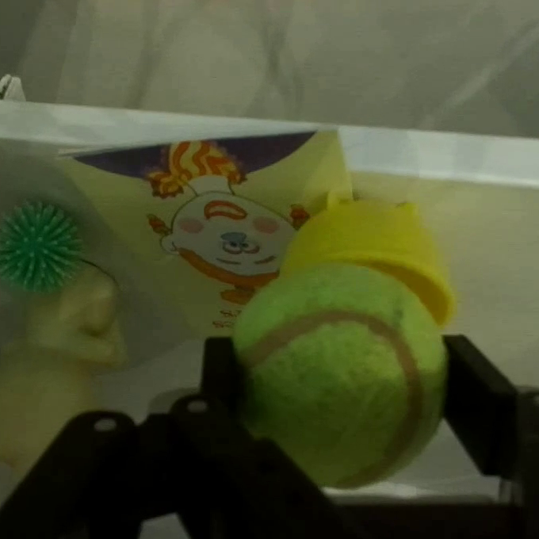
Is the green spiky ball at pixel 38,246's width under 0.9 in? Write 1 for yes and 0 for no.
0
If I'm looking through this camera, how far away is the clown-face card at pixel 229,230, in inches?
Around 9.0 in.
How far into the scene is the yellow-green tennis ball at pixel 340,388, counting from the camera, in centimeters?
I'd say 14.1 cm.
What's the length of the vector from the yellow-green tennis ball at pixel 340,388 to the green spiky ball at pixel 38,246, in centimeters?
Looks like 15.1 cm.
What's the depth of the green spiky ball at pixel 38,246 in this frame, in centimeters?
About 24.0 cm from the camera.
